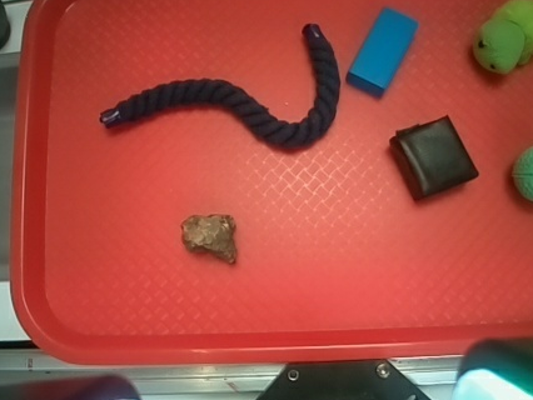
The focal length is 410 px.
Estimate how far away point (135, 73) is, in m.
0.293
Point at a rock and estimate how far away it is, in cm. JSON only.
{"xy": [212, 236], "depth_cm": 26.7}
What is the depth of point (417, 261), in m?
0.284
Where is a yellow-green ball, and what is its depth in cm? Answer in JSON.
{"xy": [512, 36], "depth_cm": 26.8}
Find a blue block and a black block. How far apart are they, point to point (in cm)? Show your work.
Blue block: pixel (383, 51), depth ~ 28.6 cm
Black block: pixel (434, 156), depth ~ 26.9 cm
Gap in the image plane ~ 8.4 cm
Depth gap = 28.6 - 26.9 = 1.7 cm
Total distance = sqrt(gap in the image plane**2 + depth gap**2) = sqrt(8.4**2 + 1.7**2) = 8.6 cm
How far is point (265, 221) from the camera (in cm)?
28.5
